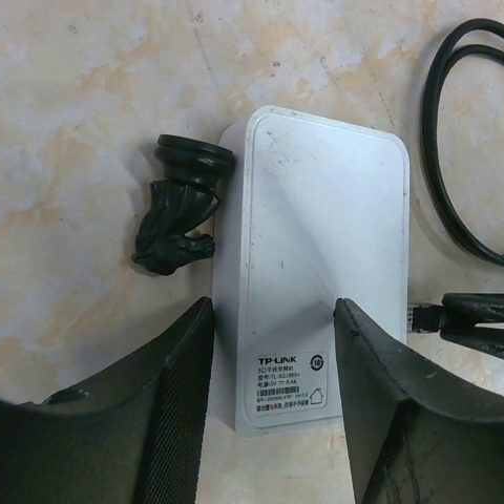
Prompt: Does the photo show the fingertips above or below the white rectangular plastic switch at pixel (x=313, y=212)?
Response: The fingertips appear below the white rectangular plastic switch at pixel (x=313, y=212) in the photo.

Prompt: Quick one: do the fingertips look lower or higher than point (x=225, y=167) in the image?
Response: The fingertips are lower in the image.

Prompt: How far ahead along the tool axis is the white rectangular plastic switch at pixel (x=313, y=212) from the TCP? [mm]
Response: Around 24 mm forward.

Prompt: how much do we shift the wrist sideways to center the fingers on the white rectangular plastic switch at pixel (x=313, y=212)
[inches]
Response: About 0.5 in right, I think.

